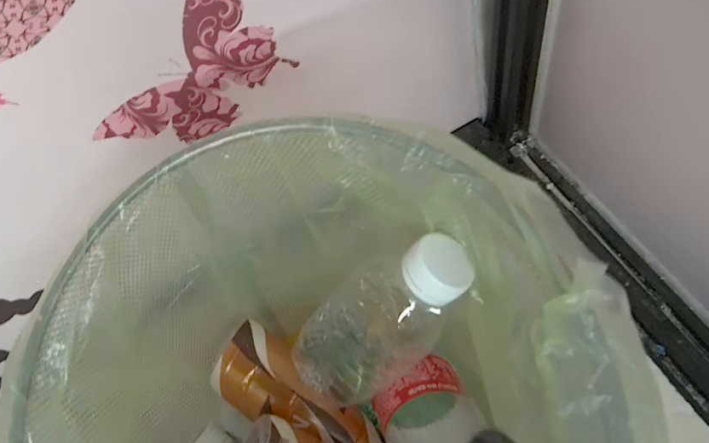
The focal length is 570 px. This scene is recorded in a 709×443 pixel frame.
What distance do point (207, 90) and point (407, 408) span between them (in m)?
0.272

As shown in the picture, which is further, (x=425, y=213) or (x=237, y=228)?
(x=237, y=228)

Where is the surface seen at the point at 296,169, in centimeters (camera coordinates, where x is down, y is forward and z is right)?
(-2.9, 34.3, -3.5)

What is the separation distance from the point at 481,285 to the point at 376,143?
8.1cm

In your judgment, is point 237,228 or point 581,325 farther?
point 237,228

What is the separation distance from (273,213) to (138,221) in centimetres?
9.0

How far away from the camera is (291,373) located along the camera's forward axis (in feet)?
1.387

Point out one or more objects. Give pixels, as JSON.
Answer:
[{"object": "white-capped bottle", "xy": [380, 313]}]

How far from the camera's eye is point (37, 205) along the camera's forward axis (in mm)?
467

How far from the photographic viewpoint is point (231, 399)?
0.414 metres

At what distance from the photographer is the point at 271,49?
18.86 inches

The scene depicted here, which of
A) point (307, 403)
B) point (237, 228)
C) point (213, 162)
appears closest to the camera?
point (213, 162)

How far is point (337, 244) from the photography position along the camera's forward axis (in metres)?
0.396

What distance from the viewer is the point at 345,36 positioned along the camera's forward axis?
1.677ft

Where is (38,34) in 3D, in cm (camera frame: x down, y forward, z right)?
(-12.1, 34.9, -21.7)

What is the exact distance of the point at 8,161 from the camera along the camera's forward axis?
0.415 meters

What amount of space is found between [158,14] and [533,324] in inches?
11.85

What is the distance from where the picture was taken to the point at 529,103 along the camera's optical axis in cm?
63.1
